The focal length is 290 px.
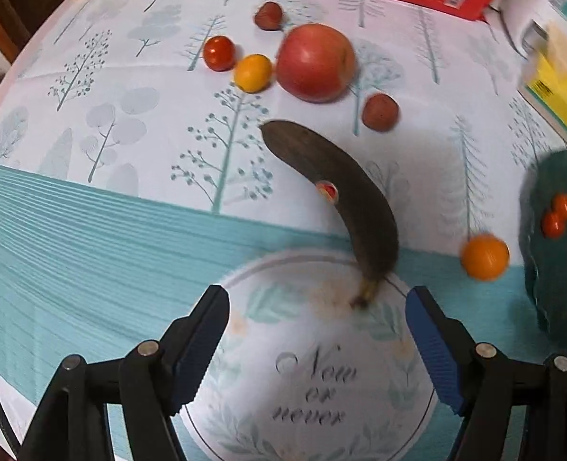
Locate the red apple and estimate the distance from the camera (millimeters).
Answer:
(316,63), 188 millimeters

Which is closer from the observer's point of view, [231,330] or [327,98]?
[231,330]

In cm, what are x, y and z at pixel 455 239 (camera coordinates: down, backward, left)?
(0.9, -21.3, -14.3)

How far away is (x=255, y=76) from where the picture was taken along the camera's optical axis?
0.715 ft

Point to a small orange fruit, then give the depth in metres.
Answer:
[253, 73], 0.217 metres

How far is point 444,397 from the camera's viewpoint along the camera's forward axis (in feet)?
0.219

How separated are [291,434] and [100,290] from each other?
185 mm

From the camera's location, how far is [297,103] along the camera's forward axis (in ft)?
0.778

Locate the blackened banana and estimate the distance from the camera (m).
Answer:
(344, 203), 0.191 m

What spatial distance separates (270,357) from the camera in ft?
0.634

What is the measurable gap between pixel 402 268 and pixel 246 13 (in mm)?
315

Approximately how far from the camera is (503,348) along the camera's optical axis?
191 mm

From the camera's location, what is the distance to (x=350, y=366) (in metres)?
0.192

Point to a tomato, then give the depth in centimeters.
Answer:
[219, 53], 22.3 centimeters

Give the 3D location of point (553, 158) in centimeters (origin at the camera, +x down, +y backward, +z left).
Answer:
(-7.5, -20.9, -29.4)

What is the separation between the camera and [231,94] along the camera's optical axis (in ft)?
0.782

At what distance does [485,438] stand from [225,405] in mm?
188

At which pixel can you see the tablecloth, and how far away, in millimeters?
[79,236], 209 millimeters

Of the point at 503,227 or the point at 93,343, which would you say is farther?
the point at 503,227

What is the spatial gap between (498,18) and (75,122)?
0.642 metres

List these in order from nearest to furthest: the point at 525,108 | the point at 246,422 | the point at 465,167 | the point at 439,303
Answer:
the point at 246,422 < the point at 439,303 < the point at 465,167 < the point at 525,108

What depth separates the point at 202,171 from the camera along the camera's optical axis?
0.729ft
